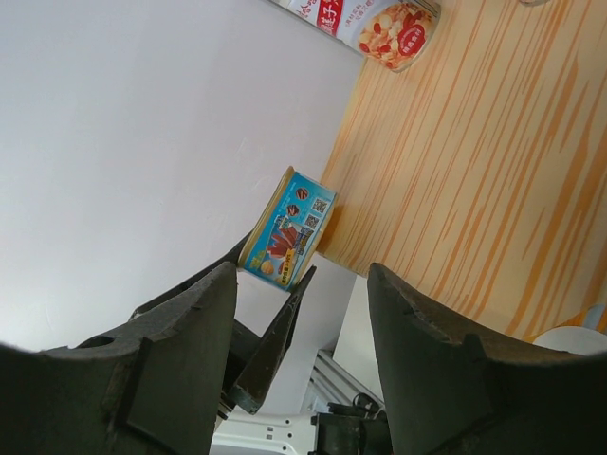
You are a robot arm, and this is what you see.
<question>Quick one: how much further out is pixel (x=112, y=272) than pixel (x=578, y=102)?
A: 29.1 cm
B: 225.2 cm
C: 57.6 cm
D: 113.8 cm</question>
<answer>C: 57.6 cm</answer>
<question>Measure the straight-line distance from pixel (x=112, y=272) to pixel (x=343, y=316).
A: 28.3 cm
B: 52.8 cm</question>
<answer>B: 52.8 cm</answer>
<question>Depth reading at pixel (x=343, y=316)?
A: 60.7 cm
B: 91.5 cm
C: 208.0 cm
D: 138.0 cm</question>
<answer>B: 91.5 cm</answer>
<question>Compute the depth difference, pixel (x=102, y=136) minus pixel (x=413, y=383).
A: 302.0 cm
B: 104.8 cm
C: 61.8 cm
D: 177.9 cm</question>
<answer>C: 61.8 cm</answer>
<question>So how far away from us is pixel (x=292, y=83) in this picture?
A: 166.1 cm
B: 328.4 cm
C: 649.4 cm
D: 84.0 cm</question>
<answer>D: 84.0 cm</answer>
<question>Report the depth value at pixel (x=28, y=292).
A: 68.3 cm
B: 144.5 cm</question>
<answer>A: 68.3 cm</answer>
<question>How long would a straight line from pixel (x=102, y=136) to pixel (x=413, y=383) be?
A: 32.7 cm
B: 77.5 cm
C: 50.3 cm
D: 21.2 cm</question>
<answer>B: 77.5 cm</answer>
